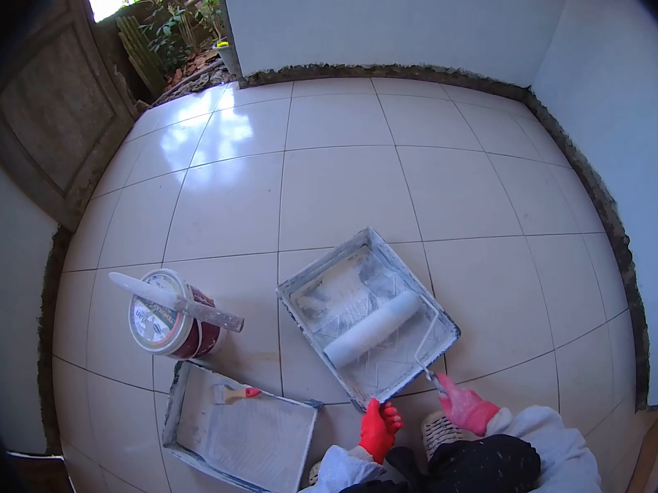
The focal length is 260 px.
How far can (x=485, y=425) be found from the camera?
280mm

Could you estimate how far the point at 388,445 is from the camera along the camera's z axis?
361 millimetres

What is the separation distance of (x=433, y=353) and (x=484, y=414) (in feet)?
0.697

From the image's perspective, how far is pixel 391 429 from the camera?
0.403m

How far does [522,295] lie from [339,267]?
56.1 centimetres

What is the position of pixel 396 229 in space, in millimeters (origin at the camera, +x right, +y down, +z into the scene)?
(191, -48, 704)

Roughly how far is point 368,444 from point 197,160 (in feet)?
10.357

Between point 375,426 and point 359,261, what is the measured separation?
1.333 ft

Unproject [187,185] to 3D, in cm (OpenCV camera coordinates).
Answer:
(-52.3, -22.7, 81.7)

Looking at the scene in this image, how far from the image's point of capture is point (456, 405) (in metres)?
0.346

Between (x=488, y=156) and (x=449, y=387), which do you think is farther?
(x=488, y=156)

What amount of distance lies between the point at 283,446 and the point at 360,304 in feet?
1.282

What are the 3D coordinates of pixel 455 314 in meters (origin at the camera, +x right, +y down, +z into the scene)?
(0.329, 0.177, 0.585)

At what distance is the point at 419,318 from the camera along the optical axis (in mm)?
551

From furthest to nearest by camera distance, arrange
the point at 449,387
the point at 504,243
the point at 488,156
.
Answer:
the point at 488,156, the point at 504,243, the point at 449,387

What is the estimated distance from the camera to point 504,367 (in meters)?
0.496

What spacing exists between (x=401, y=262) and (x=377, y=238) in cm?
8.8

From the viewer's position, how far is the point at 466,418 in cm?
31.4

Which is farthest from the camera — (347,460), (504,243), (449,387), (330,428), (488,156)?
(488,156)

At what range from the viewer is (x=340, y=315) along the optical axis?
1.907 feet

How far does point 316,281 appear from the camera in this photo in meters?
0.634

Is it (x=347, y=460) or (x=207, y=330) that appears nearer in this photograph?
(x=347, y=460)

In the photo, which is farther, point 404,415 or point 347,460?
point 404,415
